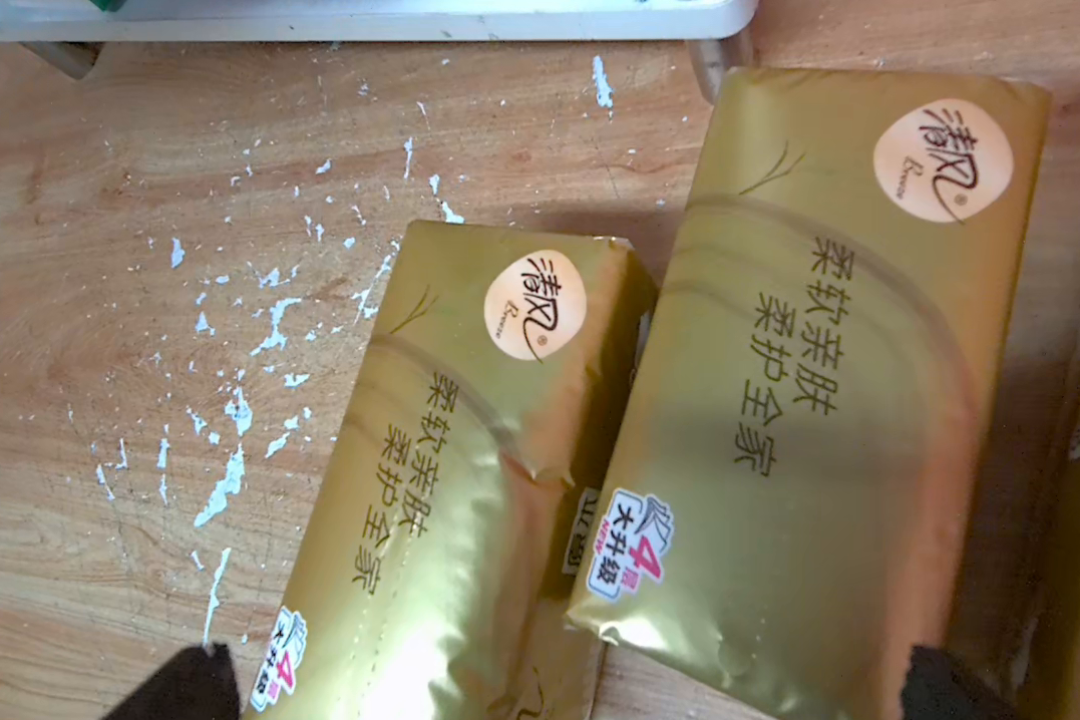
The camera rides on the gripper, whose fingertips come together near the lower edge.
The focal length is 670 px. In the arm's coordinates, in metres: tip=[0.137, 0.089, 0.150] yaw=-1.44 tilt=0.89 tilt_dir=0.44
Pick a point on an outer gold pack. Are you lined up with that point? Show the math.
Outer gold pack: at (426, 682)
Where the gripper would land if lowered straight down: (685, 651)
Offset right in the picture ≈ -0.067 m
Offset up in the picture ≈ -0.008 m
Picture right, in the arm's axes = (cos(yaw), sin(yaw)) = (cos(-1.44), sin(-1.44)) = (0.130, -0.991)
Picture up, in the arm's axes = (-sin(yaw), cos(yaw)) = (0.991, 0.130)
Move = offset right × picture right + offset up × picture up = -0.067 × (0.130, -0.991) + (-0.008) × (0.991, 0.130) = (-0.017, 0.065) m
Goal = tip + move = (0.137, 0.089) + (-0.017, 0.065) = (0.120, 0.154) m
Distance to move = √((-0.017)² + 0.065²) = 0.067 m
Lined up (within 0.02 m)? 0.067 ≥ 0.02, so no
